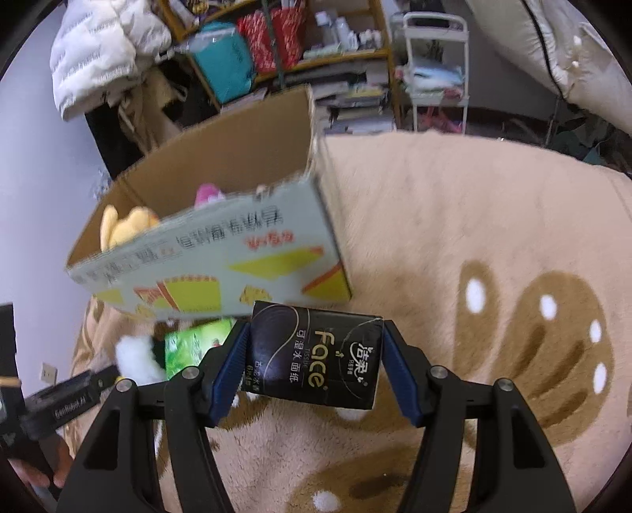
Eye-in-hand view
Of the spot at (182,233) and the spot at (314,273), the one nearer the lens is the spot at (182,233).
Seen from the camera, the black tissue pack located at (314,359) lies at a depth of 10cm.
In camera coordinates, the spot at (270,319) has a depth of 11cm.
The camera sees the spot at (183,215) at a depth of 10cm.
Behind the spot at (260,467), at a greater camera distance, sits the spot at (358,244), by 8cm.
